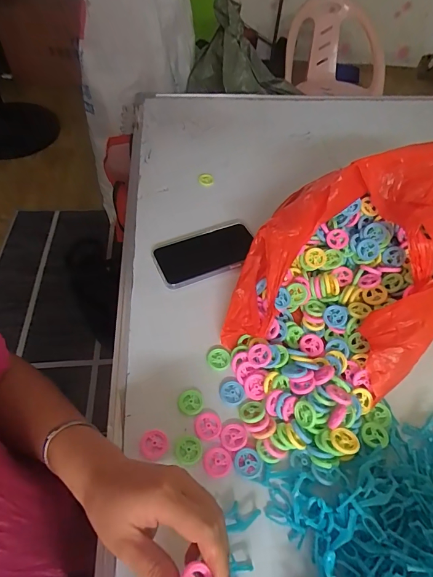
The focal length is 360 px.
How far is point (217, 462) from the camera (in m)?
0.377
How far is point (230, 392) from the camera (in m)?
0.424
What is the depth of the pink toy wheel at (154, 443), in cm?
38.8
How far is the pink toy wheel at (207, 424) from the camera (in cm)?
40.2
